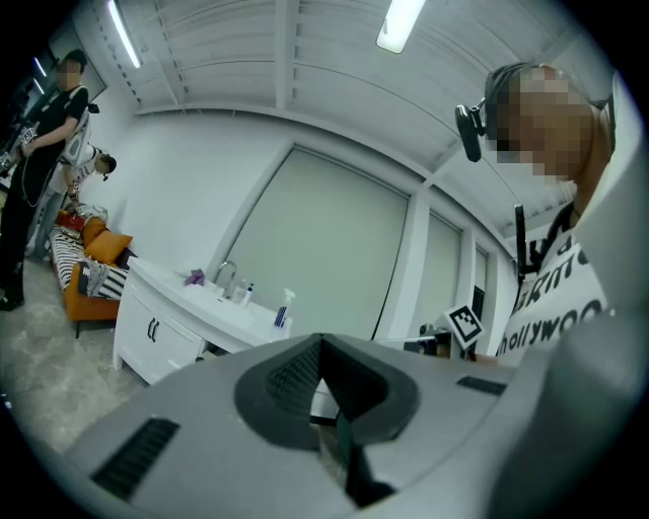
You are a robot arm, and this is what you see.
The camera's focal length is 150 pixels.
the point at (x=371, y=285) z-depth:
1.42 meters
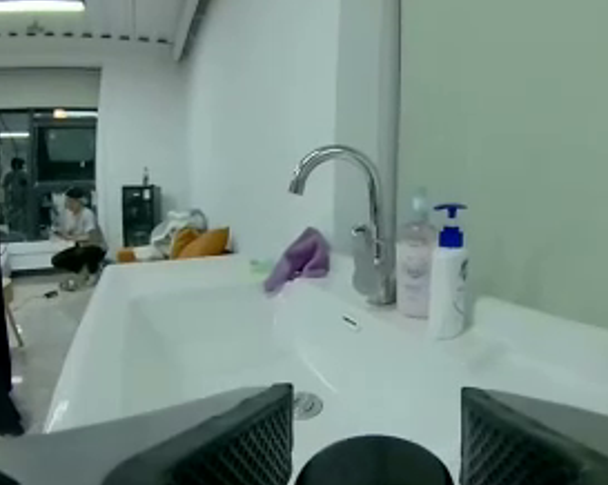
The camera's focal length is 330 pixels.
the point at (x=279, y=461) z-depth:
0.10 meters
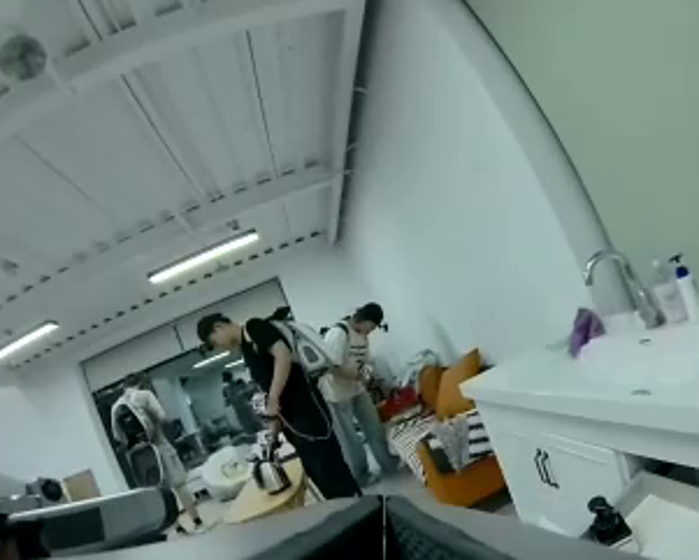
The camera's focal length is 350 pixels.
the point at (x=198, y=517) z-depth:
2.90 meters
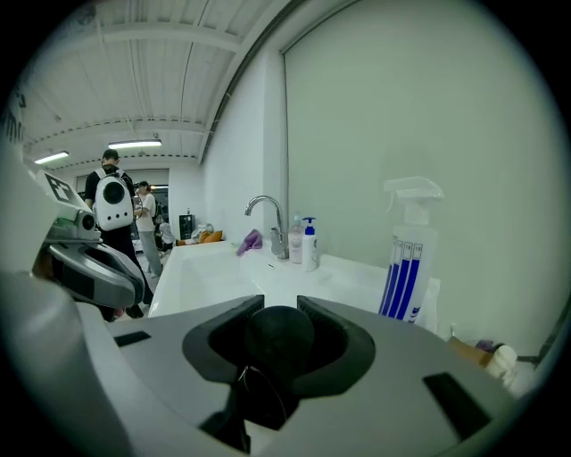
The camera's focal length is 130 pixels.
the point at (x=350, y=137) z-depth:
0.49 meters
